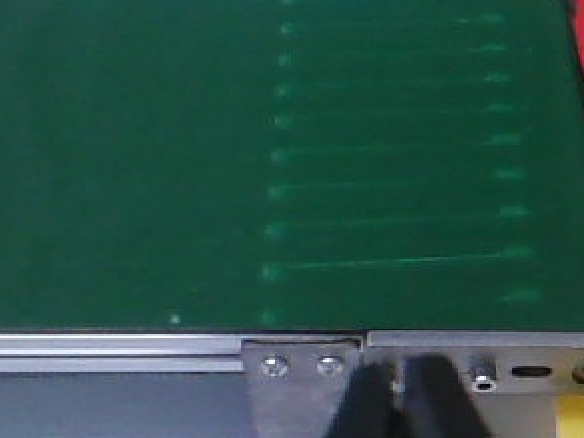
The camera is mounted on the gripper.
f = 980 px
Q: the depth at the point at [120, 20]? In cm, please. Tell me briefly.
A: The distance between the lens and the point at [120, 20] is 35.4 cm.
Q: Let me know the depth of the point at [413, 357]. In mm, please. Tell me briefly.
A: The distance from the camera to the point at [413, 357] is 273 mm.
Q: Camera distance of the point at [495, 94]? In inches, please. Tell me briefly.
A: Relative to the camera, the point at [495, 94] sits at a depth of 12.8 in.
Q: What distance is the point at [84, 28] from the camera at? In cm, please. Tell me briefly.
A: The distance between the lens and the point at [84, 28] is 35.2 cm.
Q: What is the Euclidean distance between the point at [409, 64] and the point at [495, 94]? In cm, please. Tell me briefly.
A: distance from the point at [409, 64] to the point at [495, 94] is roughly 3.2 cm
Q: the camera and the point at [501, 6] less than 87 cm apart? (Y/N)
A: Y
